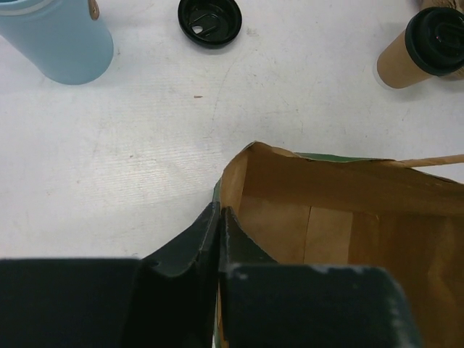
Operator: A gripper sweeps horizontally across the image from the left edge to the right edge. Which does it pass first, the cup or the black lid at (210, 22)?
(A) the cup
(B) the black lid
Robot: B
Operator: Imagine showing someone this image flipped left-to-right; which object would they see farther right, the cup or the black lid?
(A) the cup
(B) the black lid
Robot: B
